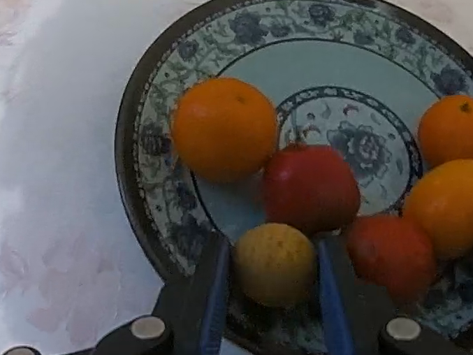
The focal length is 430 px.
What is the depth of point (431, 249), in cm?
12.7
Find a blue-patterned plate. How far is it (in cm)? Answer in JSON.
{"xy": [351, 70], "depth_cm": 19.6}
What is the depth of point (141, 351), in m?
0.07
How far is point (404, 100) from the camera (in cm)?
19.2
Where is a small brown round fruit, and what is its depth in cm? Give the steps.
Position in the image: (273, 256)
Opposite edges: (274, 223), (274, 307)
Size in pixels = 307 - 223 = 84 px
True size ~ 2.4 cm
Depth = focal length * true size / size in pixels = 430 * 2.4 / 84 = 12.3 cm
